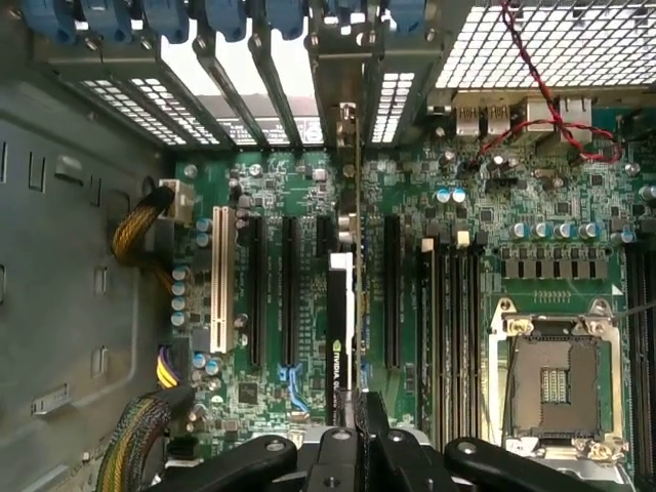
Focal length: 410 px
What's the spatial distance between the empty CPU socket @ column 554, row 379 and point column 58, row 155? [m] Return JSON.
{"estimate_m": 0.278}
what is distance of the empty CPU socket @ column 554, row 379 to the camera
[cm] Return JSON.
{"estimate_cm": 23.5}
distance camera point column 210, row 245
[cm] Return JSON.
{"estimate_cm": 24.7}
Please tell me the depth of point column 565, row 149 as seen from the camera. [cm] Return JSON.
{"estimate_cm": 23.0}
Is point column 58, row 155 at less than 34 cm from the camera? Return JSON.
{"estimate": true}
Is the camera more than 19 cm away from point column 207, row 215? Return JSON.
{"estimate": true}
